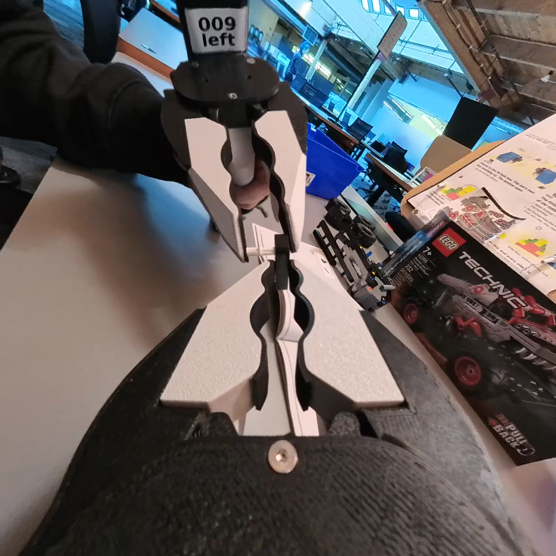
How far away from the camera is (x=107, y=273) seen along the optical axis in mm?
181

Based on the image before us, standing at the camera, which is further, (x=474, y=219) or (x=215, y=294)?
(x=474, y=219)

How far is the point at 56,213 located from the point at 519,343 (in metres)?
0.461

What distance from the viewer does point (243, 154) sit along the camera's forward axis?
0.199 metres

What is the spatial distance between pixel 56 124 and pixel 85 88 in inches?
1.63

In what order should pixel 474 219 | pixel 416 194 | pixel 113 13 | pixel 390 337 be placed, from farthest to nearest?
pixel 113 13 > pixel 416 194 > pixel 474 219 > pixel 390 337

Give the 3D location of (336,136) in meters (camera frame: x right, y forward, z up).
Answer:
(0.820, 3.445, 1.952)

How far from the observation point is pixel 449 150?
68.97 inches

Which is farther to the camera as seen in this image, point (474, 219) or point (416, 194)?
point (416, 194)

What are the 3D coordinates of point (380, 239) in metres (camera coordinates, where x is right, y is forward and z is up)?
(0.262, 0.625, 0.097)

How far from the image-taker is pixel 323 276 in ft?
1.105

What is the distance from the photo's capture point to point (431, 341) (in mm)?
340

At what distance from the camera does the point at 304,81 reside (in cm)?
476.9

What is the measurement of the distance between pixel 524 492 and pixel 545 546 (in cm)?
4.1

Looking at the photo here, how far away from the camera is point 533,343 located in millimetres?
259

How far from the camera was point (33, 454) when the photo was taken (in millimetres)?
104

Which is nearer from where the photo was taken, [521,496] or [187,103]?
[187,103]

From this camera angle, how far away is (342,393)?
6.4 cm

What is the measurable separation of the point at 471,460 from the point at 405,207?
0.568 metres

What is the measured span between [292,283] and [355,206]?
688 mm

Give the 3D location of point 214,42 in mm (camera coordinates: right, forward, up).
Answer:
(-43, 177, 163)

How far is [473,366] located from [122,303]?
0.384 meters

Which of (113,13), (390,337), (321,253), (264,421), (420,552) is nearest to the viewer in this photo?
(420,552)
